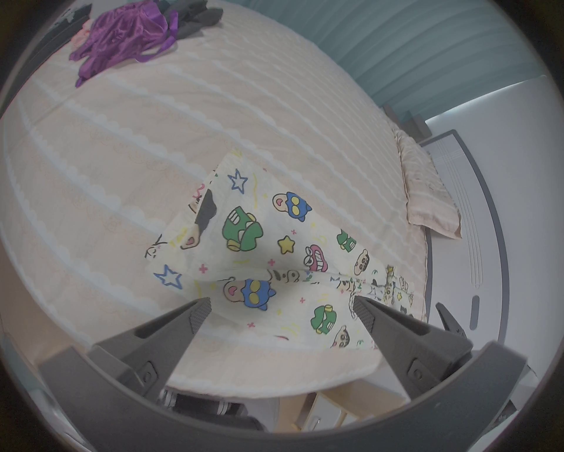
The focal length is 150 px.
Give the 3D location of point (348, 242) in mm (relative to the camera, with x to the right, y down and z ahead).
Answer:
(119, 29, 254)

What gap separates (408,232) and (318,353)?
55.3 centimetres

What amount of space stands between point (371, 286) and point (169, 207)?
1.065ft

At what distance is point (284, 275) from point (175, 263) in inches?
4.57

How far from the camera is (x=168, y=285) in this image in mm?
123

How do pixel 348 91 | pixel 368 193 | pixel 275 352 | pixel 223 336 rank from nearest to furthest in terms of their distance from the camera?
1. pixel 223 336
2. pixel 275 352
3. pixel 368 193
4. pixel 348 91

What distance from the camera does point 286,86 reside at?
280mm

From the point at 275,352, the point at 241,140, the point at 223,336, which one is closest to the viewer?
the point at 223,336

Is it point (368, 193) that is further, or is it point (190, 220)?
point (368, 193)

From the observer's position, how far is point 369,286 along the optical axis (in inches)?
9.32

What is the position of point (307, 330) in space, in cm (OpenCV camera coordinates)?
(3.7, 14.4, 18.4)

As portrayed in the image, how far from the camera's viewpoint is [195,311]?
3.09 inches

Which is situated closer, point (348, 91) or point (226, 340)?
point (226, 340)

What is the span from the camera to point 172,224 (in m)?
0.136

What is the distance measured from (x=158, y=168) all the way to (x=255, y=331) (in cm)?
21.8

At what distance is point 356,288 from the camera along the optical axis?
0.213m

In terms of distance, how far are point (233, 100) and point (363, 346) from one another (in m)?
0.508

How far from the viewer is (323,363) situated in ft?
0.632

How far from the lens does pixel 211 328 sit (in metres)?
0.134

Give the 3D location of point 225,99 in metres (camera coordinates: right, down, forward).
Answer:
(-0.090, -0.203, 0.193)

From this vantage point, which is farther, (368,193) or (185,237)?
(368,193)

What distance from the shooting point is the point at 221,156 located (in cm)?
17.7

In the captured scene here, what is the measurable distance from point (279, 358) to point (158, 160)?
286 millimetres
